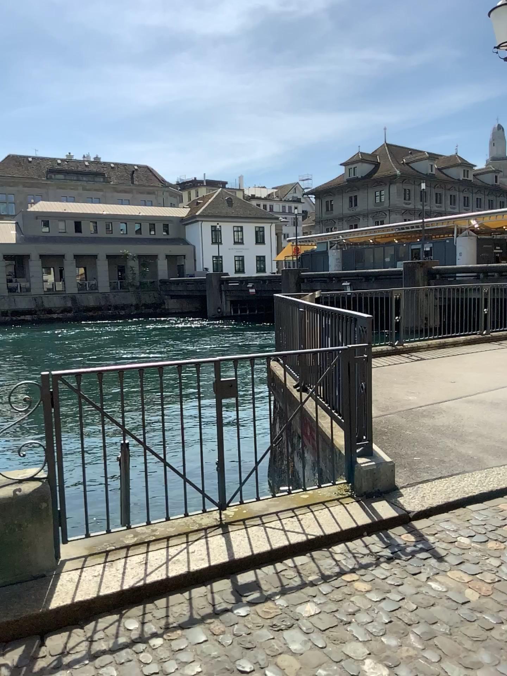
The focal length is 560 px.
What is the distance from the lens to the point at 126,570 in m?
3.01

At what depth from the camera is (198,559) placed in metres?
3.10

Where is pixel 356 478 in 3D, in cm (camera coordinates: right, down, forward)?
(71, 98, 389)

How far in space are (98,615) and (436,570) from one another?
167 centimetres

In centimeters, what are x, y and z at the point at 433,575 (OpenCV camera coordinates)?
(88, 119, 278)

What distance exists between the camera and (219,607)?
8.69 ft

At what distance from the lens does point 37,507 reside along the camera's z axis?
9.66 ft

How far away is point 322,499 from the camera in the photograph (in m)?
3.77

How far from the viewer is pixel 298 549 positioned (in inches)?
125

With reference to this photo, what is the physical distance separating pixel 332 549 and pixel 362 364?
4.49ft

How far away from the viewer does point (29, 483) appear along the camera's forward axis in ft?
9.59

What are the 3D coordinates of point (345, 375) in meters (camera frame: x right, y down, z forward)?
(0.65, 0.28, 3.99)

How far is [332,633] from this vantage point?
239 cm

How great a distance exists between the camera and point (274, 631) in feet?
8.00
